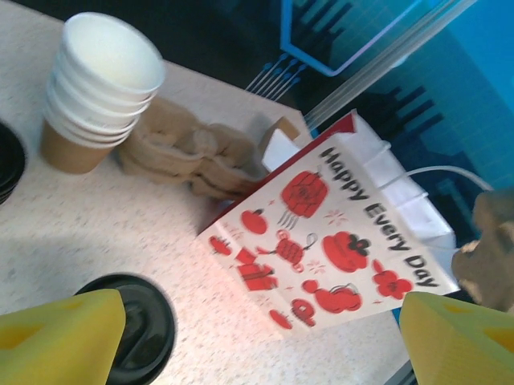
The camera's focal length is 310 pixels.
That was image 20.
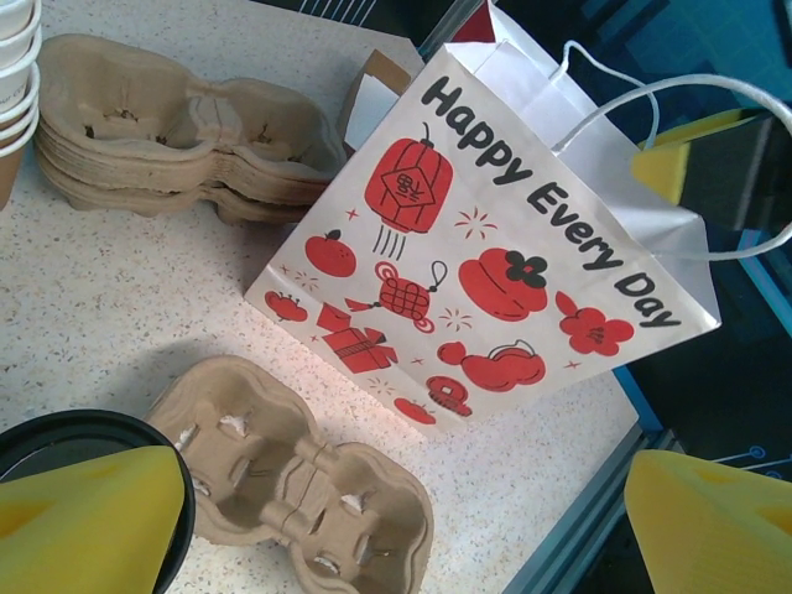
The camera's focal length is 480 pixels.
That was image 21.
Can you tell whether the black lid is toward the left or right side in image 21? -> Left
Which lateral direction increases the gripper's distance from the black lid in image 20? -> Right
